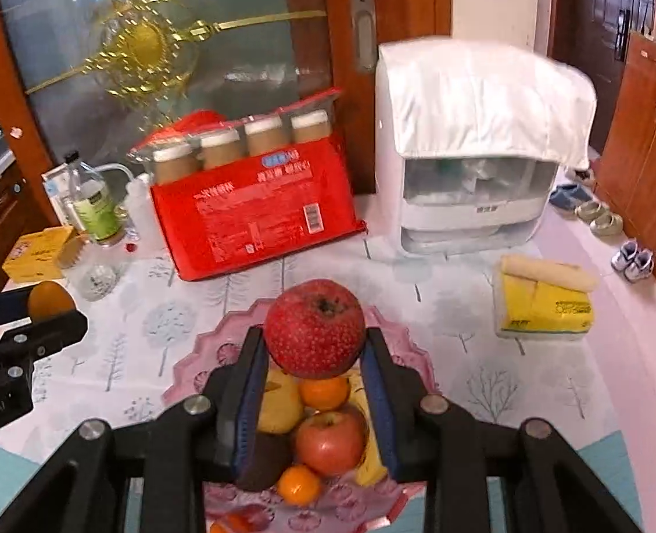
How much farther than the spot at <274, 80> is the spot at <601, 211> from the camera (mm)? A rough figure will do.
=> 1050
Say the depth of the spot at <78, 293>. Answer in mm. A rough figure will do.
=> 515
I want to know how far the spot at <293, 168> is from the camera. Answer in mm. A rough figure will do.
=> 474
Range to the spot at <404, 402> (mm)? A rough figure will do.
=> 82
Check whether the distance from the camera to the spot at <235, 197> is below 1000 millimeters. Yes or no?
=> yes
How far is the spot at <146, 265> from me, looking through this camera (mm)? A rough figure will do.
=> 557
